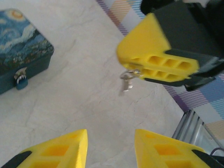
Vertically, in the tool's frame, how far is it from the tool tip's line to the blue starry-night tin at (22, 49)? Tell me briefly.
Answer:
Looks like 1.7 cm up.
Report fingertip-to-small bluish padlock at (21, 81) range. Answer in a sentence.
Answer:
It measures 27.2 cm.
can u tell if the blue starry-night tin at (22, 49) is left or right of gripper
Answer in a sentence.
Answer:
That's left.
